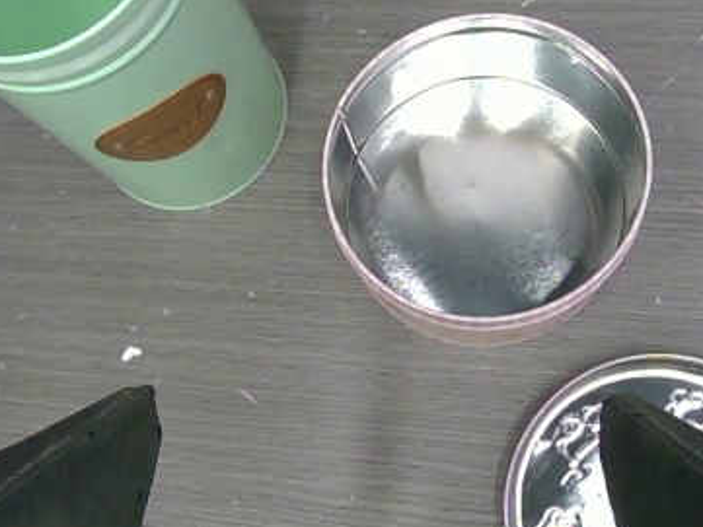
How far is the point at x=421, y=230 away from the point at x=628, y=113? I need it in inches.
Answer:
4.3 inches.
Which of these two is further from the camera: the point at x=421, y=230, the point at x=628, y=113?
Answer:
The point at x=421, y=230.
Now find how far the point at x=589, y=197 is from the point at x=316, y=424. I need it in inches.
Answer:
6.7 inches.
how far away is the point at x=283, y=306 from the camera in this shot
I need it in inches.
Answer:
15.0 inches.
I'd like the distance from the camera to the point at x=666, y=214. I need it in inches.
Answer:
14.3 inches.
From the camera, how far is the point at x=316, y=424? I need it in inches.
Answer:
14.4 inches.
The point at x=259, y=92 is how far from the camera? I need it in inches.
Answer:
14.2 inches.
